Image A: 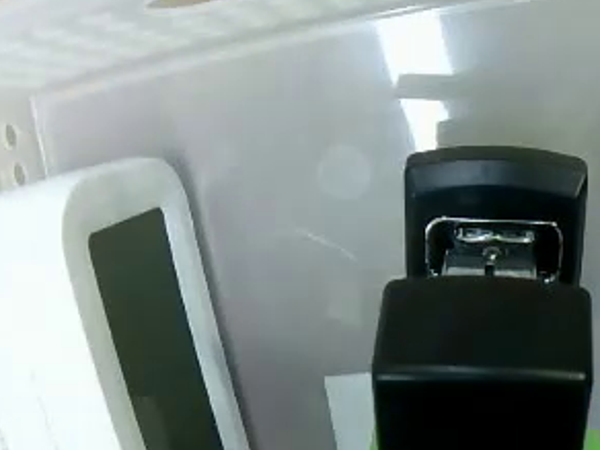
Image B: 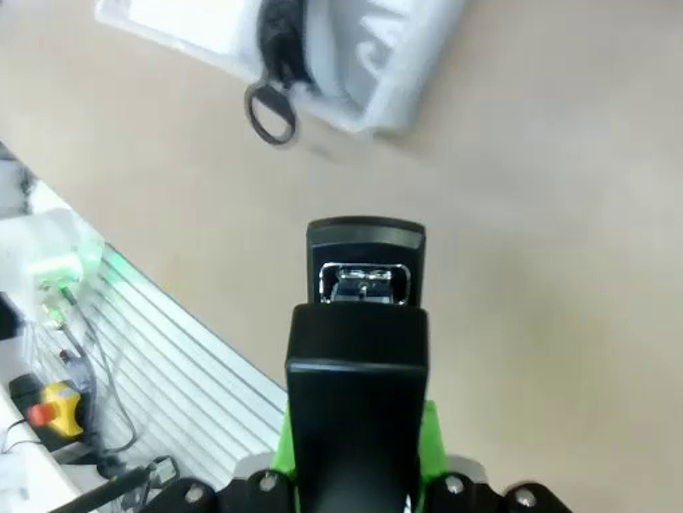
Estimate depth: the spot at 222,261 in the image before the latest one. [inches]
8.8 inches
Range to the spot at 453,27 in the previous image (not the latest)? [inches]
7.8 inches
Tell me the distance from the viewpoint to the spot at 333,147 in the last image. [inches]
13.4 inches
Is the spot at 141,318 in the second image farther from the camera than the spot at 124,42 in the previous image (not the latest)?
yes
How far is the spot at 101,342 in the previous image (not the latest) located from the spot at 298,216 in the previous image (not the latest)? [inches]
3.0 inches
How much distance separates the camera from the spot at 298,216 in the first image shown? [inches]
8.5 inches
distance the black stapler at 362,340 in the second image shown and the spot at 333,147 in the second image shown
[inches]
10.2 inches
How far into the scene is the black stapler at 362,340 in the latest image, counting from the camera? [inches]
3.9 inches
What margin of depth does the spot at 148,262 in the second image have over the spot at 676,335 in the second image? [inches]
7.9 inches
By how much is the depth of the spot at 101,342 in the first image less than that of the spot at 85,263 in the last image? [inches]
21.0 inches
